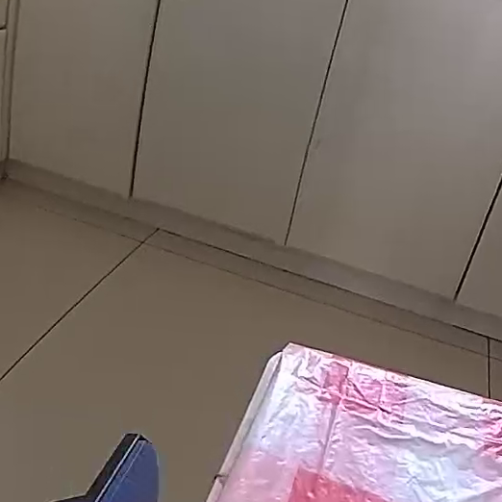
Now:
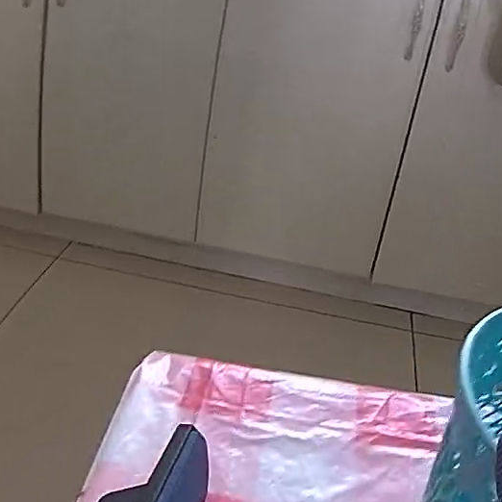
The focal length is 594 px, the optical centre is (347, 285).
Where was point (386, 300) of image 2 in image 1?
[466, 323]
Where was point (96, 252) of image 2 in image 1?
[183, 242]
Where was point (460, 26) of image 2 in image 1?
out of view
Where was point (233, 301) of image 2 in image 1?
[316, 306]
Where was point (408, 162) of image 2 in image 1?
out of view
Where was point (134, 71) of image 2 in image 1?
[244, 68]
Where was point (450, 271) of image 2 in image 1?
out of view
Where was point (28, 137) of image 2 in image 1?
[127, 120]
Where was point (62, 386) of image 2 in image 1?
[140, 369]
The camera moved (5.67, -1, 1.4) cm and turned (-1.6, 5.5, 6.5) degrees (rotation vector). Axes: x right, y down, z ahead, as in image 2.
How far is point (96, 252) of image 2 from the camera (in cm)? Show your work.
Same point in image 1: (183, 242)
Lens distortion: too large to triangulate
Depth: about 122.4 cm
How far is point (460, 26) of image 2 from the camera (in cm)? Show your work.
Same point in image 1: out of view, so can't triangulate
Depth: about 94.5 cm
